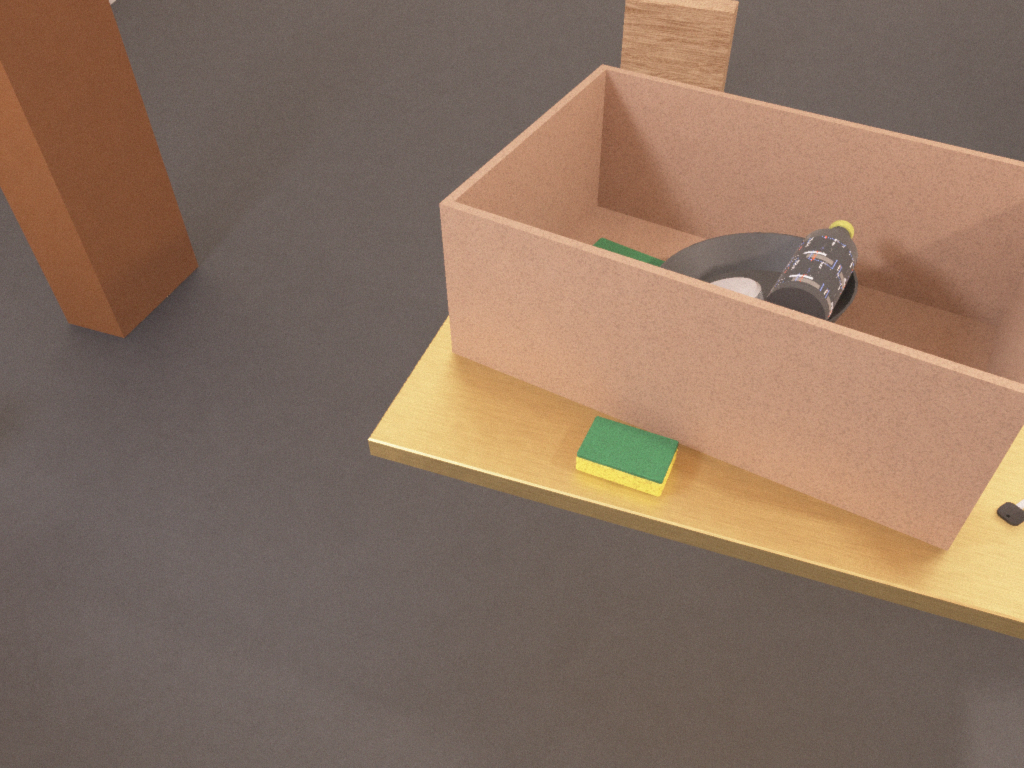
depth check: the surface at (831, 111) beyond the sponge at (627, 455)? yes
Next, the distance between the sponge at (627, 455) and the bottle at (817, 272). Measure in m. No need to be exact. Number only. 0.3
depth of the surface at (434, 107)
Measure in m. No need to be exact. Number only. 2.9
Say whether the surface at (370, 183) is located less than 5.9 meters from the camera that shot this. yes
